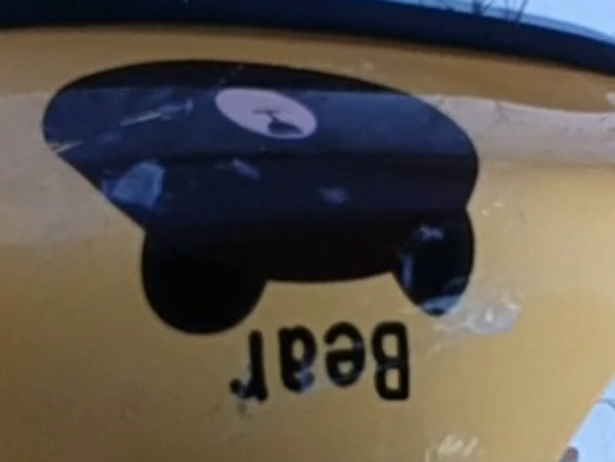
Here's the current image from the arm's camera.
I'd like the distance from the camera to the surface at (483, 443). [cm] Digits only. 7.7
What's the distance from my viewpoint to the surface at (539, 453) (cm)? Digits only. 8.1
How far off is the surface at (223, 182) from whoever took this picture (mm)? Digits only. 72
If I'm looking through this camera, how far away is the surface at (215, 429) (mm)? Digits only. 67
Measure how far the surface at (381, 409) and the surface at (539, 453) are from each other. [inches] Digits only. 1.0
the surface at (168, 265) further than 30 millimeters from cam Yes
